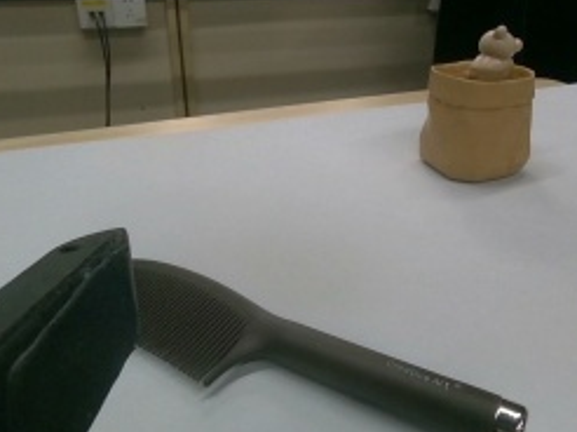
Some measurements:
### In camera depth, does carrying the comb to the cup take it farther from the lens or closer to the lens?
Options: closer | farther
farther

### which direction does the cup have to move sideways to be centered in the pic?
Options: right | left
left

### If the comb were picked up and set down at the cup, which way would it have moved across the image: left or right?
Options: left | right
right

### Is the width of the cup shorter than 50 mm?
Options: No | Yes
No

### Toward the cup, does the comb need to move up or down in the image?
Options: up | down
up

